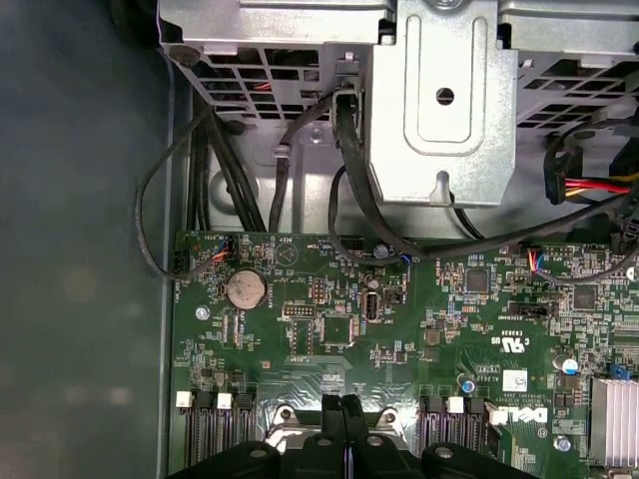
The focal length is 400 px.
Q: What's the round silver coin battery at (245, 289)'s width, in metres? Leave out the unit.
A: 0.022
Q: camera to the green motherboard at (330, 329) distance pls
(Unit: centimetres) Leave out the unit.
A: 21.1
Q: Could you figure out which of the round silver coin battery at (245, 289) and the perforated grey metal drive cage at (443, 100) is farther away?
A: round silver coin battery
